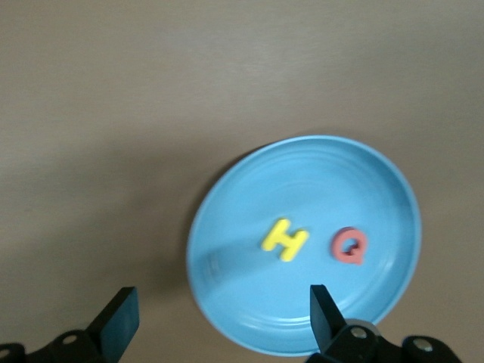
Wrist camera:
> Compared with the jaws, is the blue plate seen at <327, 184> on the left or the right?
Right
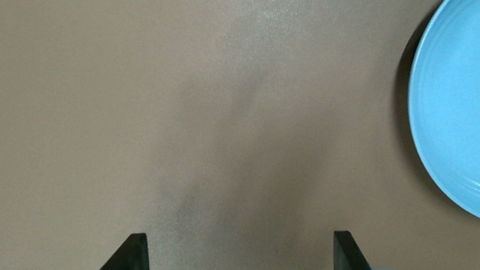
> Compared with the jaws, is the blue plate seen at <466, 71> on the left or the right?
Right
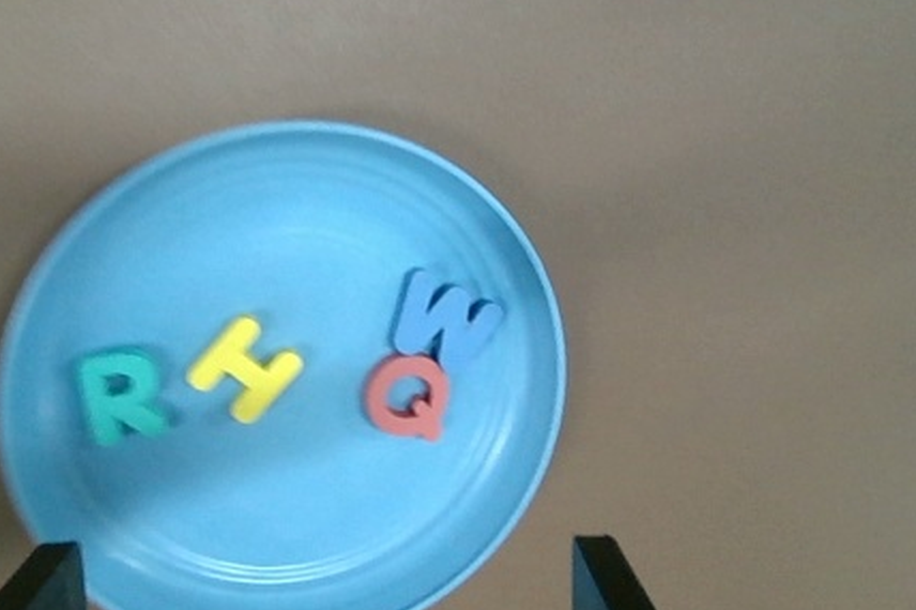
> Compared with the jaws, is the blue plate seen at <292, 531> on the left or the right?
Left
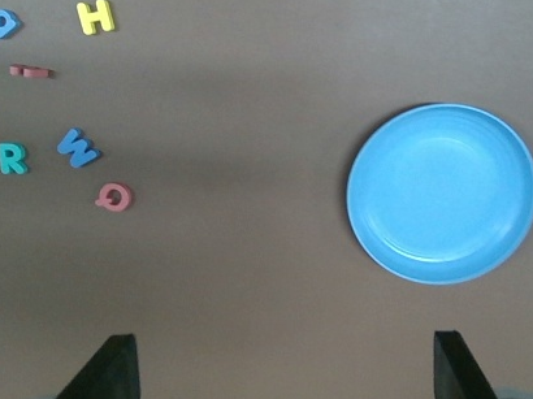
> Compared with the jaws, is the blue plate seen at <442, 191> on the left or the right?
Right
